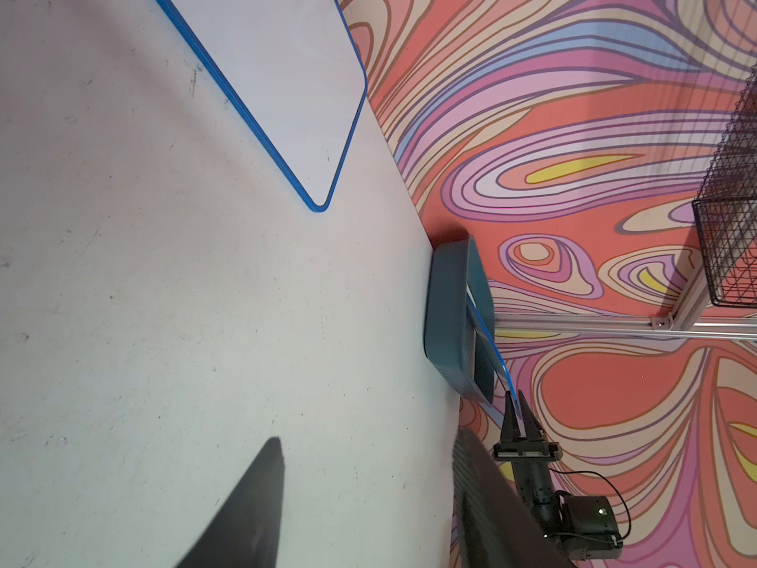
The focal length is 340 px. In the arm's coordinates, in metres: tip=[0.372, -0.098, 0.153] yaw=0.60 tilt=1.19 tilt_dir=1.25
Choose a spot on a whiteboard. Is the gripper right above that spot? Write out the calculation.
Whiteboard: pixel (258, 20)
Going straight down, the gripper lands at: (90, 400)
Gap right in the picture ≈ 0.091 m
Gap up in the picture ≈ 0.249 m
Picture right, in the arm's axes = (cos(yaw), sin(yaw)) = (cos(0.60), sin(0.60)) = (0.825, 0.565)
Picture up, in the arm's axes = (-sin(yaw), cos(yaw)) = (-0.565, 0.825)
Move = gap right × picture right + gap up × picture up = 0.091 × (0.825, 0.565) + 0.249 × (-0.565, 0.825) = (-0.066, 0.257) m
Goal = tip + move = (0.372, -0.098) + (-0.066, 0.257) = (0.306, 0.159) m
Distance to move = √((-0.066)² + 0.257²) = 0.265 m
Lined up (within 0.02 m)? 0.265 ≥ 0.02, so no
